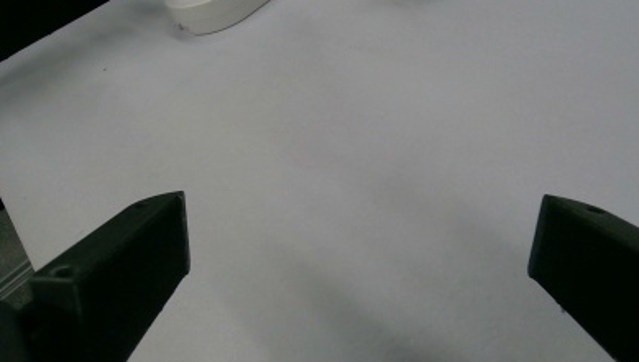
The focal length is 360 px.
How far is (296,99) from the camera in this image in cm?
24.8

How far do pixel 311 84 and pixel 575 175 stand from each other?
0.17m

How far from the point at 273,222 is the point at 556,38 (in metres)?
0.20

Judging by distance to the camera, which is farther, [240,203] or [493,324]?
[240,203]

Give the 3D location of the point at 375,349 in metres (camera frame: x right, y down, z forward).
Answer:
(0.022, 0.067, 0.142)

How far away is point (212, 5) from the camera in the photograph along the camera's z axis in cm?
32.5

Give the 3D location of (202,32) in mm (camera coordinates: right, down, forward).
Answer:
(-113, -144, 343)

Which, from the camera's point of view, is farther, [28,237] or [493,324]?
[28,237]

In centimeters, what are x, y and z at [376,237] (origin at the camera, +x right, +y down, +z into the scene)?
(2.7, 2.7, 17.0)

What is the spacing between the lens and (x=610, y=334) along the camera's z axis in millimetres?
69

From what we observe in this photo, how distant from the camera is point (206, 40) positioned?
1.113ft

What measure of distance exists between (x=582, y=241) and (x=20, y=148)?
1.314 ft

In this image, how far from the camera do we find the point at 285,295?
0.17 meters

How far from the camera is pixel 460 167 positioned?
0.18 m

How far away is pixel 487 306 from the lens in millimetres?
140

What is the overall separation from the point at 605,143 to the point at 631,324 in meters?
0.14

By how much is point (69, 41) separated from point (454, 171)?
19.12 inches

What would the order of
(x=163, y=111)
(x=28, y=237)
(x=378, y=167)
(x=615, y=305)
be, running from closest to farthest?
1. (x=615, y=305)
2. (x=378, y=167)
3. (x=28, y=237)
4. (x=163, y=111)

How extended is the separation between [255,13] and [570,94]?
0.28m

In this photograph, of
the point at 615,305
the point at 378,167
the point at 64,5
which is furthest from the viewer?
the point at 64,5

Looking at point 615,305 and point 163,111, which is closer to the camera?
point 615,305

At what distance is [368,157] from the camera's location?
200mm

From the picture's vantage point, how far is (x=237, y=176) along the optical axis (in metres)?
0.22
